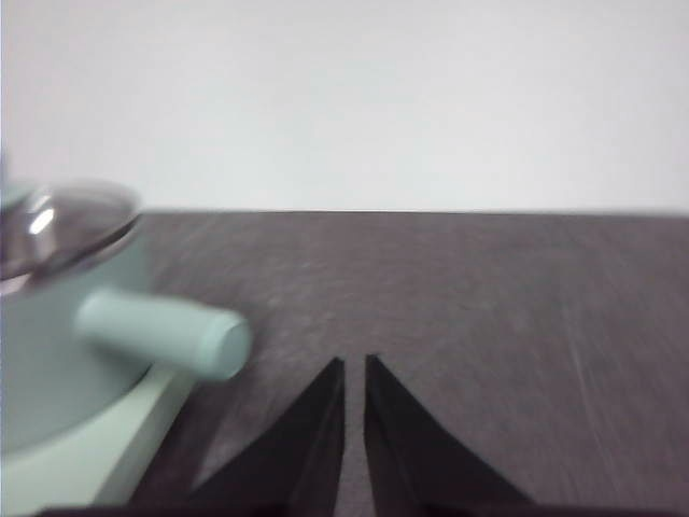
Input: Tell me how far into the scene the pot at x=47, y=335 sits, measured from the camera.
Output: 23.5 cm
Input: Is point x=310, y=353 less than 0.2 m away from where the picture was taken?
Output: no
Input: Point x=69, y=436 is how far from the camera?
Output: 25.2 cm
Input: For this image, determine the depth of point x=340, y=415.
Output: 10.7 cm
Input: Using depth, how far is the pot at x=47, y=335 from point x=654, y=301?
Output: 50.1 cm
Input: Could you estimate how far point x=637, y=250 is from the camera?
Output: 58.8 cm
